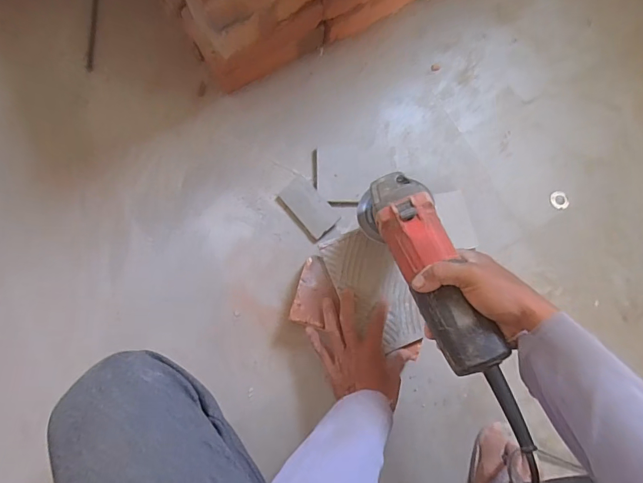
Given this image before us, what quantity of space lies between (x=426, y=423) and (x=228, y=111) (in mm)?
563

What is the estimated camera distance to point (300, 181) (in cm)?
63.3

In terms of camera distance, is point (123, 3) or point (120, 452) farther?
point (123, 3)

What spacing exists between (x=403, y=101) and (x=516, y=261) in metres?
0.31

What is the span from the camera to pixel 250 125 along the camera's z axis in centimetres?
65.0

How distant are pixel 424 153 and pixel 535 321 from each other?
366 mm

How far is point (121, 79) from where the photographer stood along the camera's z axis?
2.156 feet

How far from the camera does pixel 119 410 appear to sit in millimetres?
333

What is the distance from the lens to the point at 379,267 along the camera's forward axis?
56.7 cm

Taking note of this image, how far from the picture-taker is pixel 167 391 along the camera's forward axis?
1.186ft

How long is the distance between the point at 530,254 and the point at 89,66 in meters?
0.76

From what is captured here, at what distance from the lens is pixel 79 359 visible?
0.56 meters

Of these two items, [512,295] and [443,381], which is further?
[443,381]

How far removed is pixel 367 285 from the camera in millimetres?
561

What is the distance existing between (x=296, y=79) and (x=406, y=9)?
231mm

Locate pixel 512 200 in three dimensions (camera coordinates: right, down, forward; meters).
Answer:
(0.307, -0.066, 0.656)

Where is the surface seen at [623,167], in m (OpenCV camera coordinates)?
(0.495, -0.121, 0.667)

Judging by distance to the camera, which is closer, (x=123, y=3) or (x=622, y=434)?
(x=622, y=434)

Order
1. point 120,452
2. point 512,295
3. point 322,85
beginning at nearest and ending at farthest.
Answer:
1. point 120,452
2. point 512,295
3. point 322,85

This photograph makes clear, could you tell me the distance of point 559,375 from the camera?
1.079 ft

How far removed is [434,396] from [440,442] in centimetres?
6.3

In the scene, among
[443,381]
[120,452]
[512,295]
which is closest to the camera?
[120,452]

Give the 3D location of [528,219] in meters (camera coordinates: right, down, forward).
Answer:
(0.328, -0.035, 0.646)
